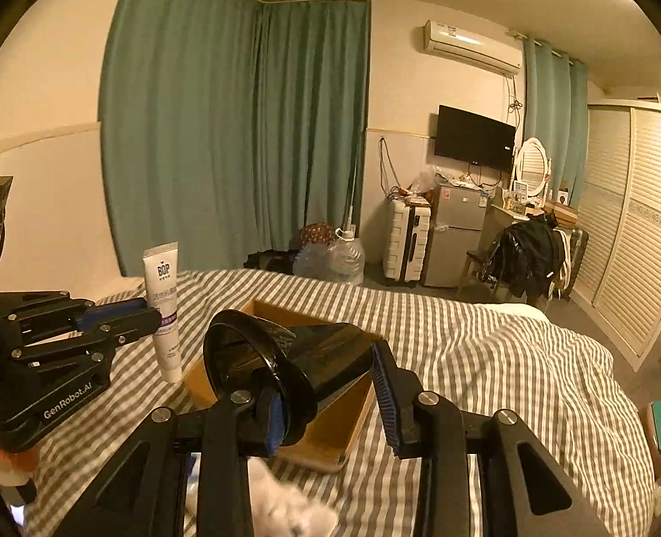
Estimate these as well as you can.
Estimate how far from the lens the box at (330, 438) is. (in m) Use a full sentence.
The box at (330, 438) lies at roughly 0.321 m from the camera.

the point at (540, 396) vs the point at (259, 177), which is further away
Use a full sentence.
Of the pair the point at (540, 396) and the point at (259, 177), the one farther out is the point at (259, 177).

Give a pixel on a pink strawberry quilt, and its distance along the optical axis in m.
This image doesn't seem to have a pink strawberry quilt in it.

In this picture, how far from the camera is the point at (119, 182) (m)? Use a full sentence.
In this image, the depth of the point at (119, 182) is roughly 0.743 m.

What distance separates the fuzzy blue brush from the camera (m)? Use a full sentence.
I don't see a fuzzy blue brush.

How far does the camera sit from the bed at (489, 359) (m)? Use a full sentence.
The camera's distance to the bed at (489, 359) comes out to 0.377 m.

